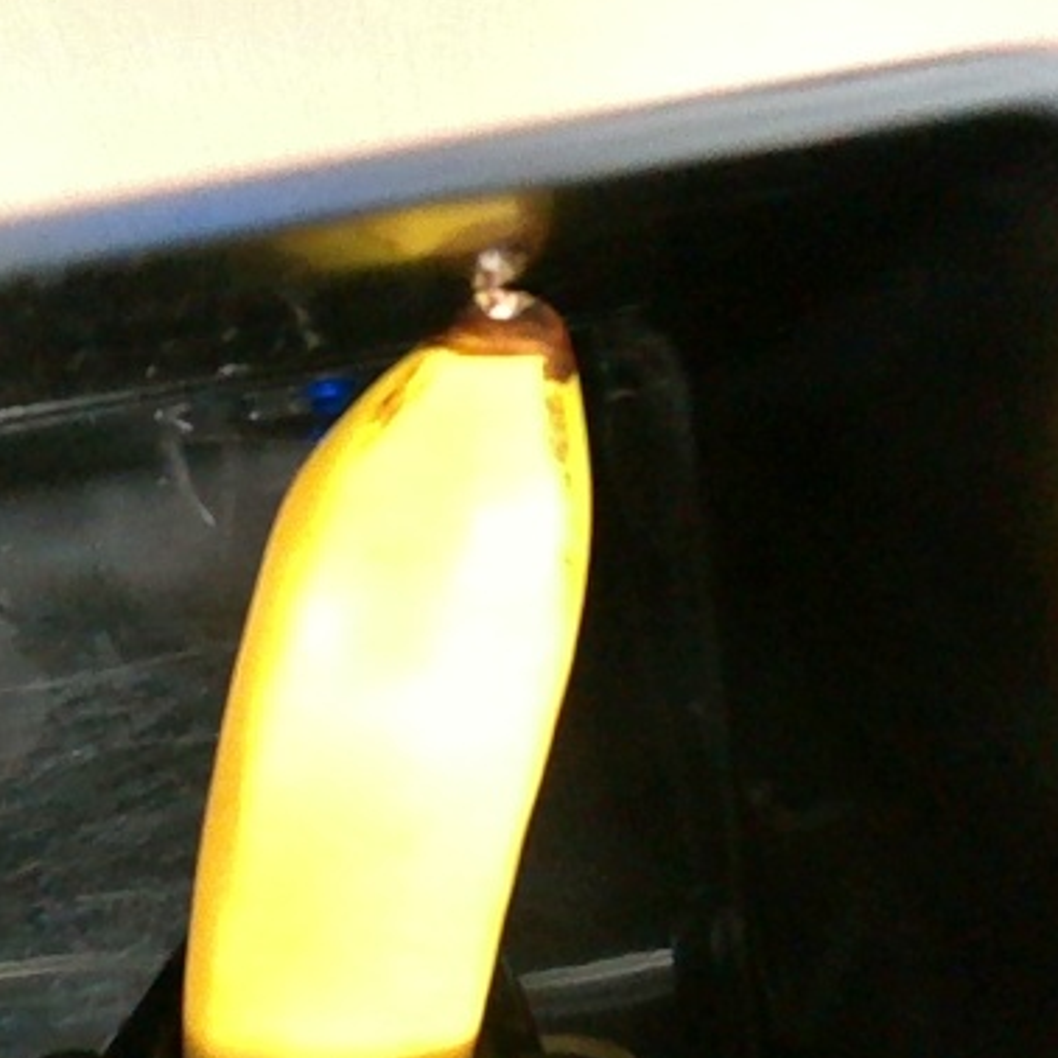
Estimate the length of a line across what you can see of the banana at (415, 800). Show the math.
Physical size ≈ 3.1 cm
Opposite edges: (217, 759), (526, 823)
Size in the image = sqrt((526 - 217)^2 + (823 - 759)^2) = 316 px
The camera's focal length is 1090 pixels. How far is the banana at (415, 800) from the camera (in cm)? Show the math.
Depth = focal length * physical size / size in the image = 1090 * 3.1 / 316 = 10.7 cm
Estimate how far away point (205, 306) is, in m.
0.122
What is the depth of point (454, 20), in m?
0.161
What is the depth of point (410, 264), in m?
0.111
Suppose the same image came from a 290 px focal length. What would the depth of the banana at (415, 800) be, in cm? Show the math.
Depth = focal length * physical size / size in the image = 290 * 3.1 / 316 = 2.8 cm
